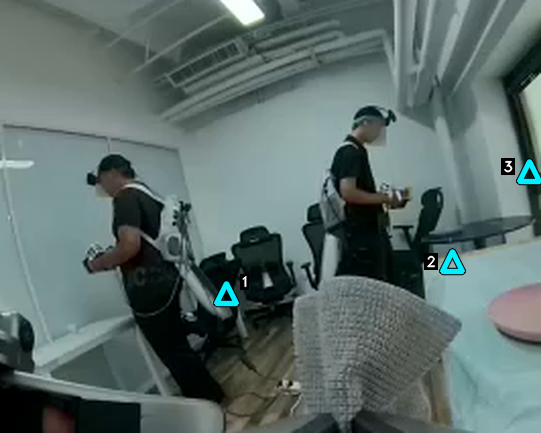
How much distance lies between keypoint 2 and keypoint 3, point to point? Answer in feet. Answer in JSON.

{"result_ft": 5.2}

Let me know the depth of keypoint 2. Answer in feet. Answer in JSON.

{"result_ft": 3.3}

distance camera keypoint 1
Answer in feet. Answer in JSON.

{"result_ft": 8.8}

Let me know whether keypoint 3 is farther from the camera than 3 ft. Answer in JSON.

{"result": true}

